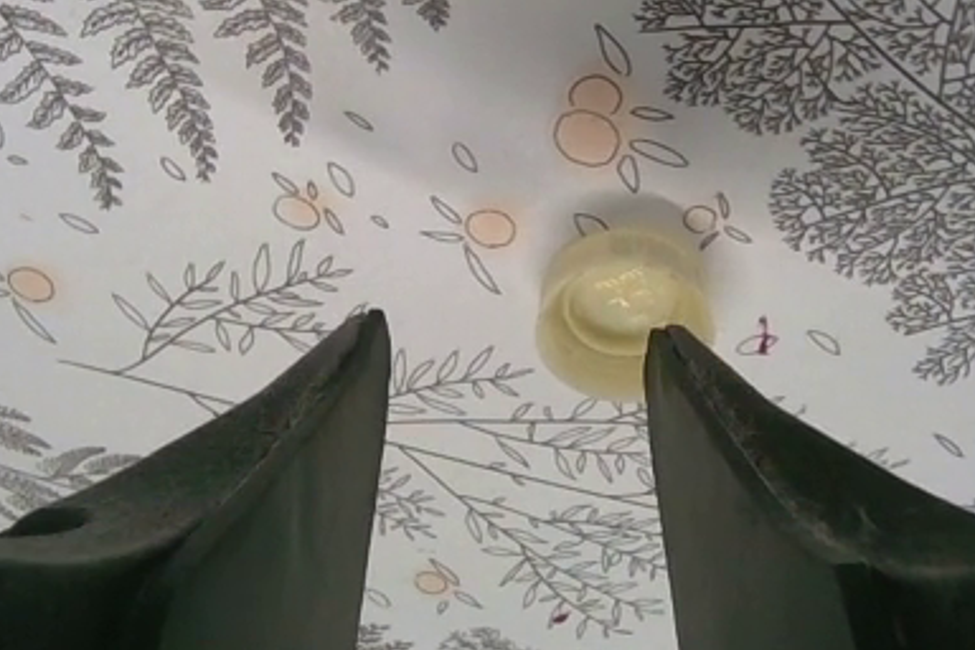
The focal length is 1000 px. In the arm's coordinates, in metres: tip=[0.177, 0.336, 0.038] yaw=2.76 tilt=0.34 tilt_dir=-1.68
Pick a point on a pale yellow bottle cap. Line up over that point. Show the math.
Pale yellow bottle cap: at (620, 308)
Spot straight below the gripper: (531, 234)
Gap right in the image ~ 0.016 m
Gap up in the image ~ -0.012 m
Image right, in the arm's axes = (cos(yaw), sin(yaw)) = (cos(2.76), sin(2.76)) = (-0.928, 0.372)
Image up, in the arm's axes = (-sin(yaw), cos(yaw)) = (-0.372, -0.928)
Move = gap right * image right + gap up * image up = 0.016 * (-0.928, 0.372) + (-0.012) * (-0.372, -0.928) = (-0.010, 0.017) m
Goal = tip + move = (0.177, 0.336) + (-0.010, 0.017) = (0.167, 0.353) m
Length of the move = sqrt((-0.010)**2 + 0.017**2) = 0.01972 m
Lined up to begin with (within 0.02 m)? 0.01972 < 0.02, so yes
